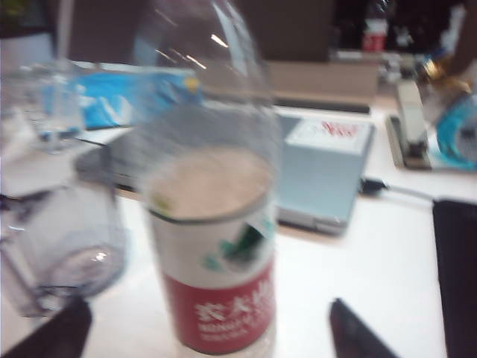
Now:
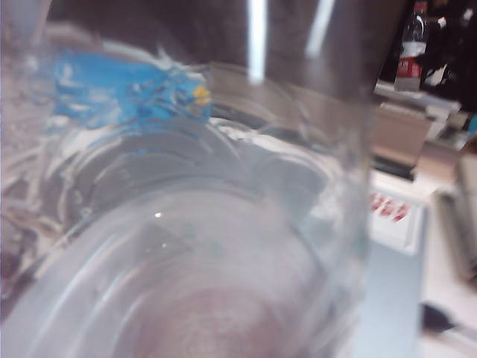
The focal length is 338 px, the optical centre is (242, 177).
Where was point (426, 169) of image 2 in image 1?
[380, 103]
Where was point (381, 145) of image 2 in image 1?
[342, 93]
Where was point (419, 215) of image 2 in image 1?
[365, 131]
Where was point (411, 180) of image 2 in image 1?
[367, 112]
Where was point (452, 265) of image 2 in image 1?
[393, 159]
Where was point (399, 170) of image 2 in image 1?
[357, 108]
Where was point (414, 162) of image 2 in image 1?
[369, 100]
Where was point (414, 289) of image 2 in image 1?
[356, 171]
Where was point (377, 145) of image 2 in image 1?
[338, 94]
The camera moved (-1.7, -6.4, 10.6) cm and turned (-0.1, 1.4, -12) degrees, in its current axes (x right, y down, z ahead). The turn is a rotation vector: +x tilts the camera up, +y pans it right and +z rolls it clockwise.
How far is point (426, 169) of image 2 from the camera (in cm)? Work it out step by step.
In image 1: (380, 103)
Lens distortion: small
Corrected for the turn = (380, 103) rotated by (0.1, -1.4, 12) degrees = (383, 132)
Shift in x = 383 - 426 = -43 px
Pixels from centre = 383 - 242 = 141 px
Depth = (focal length * move right - pixels from centre * move ahead) / shift = (338 * (-1.7) - 141 * 10.6) / (-43) = (-574.6 - 1494.6) / (-43) = -2069.2 / (-43) = 48.1 cm
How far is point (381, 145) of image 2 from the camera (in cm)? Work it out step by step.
In image 1: (342, 93)
Lens distortion: small
Corrected for the turn = (342, 93) rotated by (0.1, -1.4, 12) degrees = (348, 115)
Shift in x = 348 - 381 = -33 px
Pixels from centre = 348 - 242 = 106 px
Depth = (focal length * move right - pixels from centre * move ahead) / shift = (338 * (-1.7) - 106 * 10.6) / (-33) = (-574.6 - 1123.6) / (-33) = -1698.2 / (-33) = 51.5 cm
